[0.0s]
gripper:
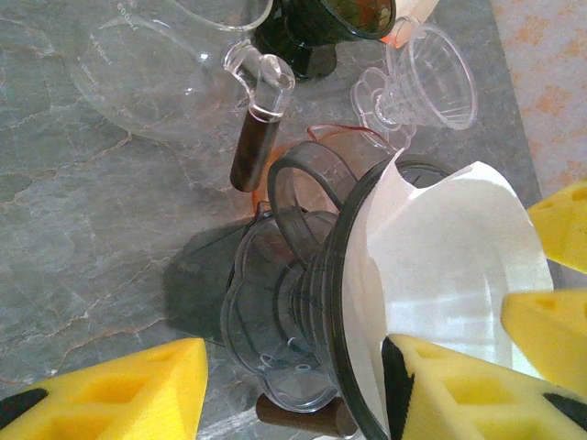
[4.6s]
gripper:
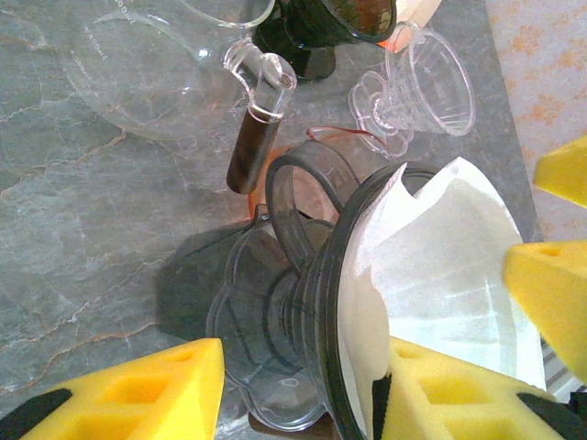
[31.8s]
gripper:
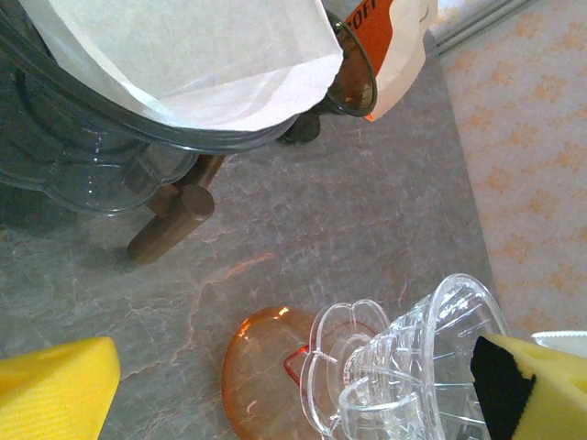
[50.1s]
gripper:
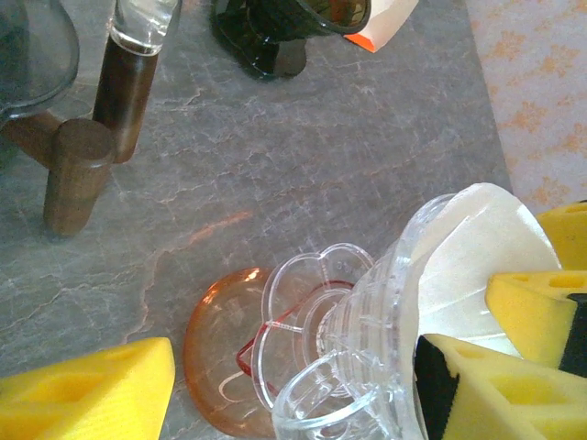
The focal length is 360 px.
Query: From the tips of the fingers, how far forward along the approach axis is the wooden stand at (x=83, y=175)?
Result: Something like 5.1 cm.
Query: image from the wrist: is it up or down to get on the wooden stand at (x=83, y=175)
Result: Shift up.
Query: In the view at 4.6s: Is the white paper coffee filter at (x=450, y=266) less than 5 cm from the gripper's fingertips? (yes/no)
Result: no
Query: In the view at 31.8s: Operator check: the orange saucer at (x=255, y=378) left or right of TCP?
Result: The orange saucer at (x=255, y=378)? left.
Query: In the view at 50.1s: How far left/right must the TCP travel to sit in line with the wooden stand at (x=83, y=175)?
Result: I'd say 7.5 cm left.
